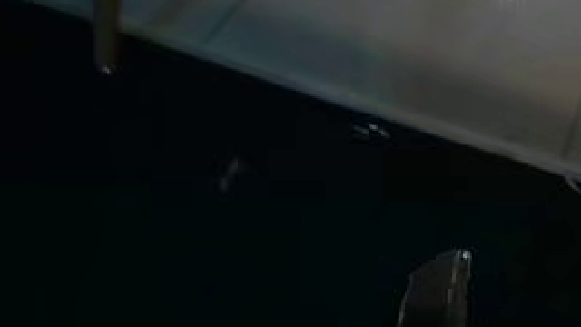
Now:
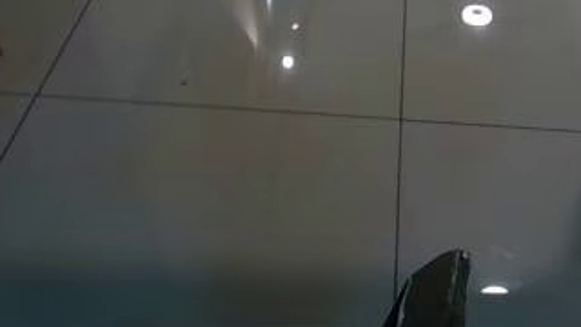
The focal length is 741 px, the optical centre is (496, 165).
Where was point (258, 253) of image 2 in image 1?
[471, 64]
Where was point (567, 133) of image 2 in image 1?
out of view
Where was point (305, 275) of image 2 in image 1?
[505, 92]
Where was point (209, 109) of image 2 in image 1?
out of view
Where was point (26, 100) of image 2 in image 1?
out of view
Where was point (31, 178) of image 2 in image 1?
out of view
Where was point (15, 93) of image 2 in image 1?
out of view
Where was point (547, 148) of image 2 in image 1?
out of view
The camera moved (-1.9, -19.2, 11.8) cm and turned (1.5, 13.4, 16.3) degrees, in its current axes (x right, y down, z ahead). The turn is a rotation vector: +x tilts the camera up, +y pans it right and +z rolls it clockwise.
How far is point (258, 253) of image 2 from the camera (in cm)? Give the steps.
Same point in image 1: (471, 64)
Lens distortion: small
Without the rotation = (471, 64) rotated by (-1.5, -13.4, -16.3) degrees = (269, 117)
Parallax in y = 117 - 253 = -136 px
Pixels from centre = 117 - 165 = -48 px
Depth = (focal length * move down - pixels from centre * move ahead) / parallax = (741 * (-19.2) - (-48) * 11.8) / (-136) = (-14227.2 - (-566.4)) / (-136) = -13660.8 / (-136) = 100.4 cm
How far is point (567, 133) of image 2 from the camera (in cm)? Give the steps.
Same point in image 1: out of view, so can't triangulate
Depth: about 123.8 cm
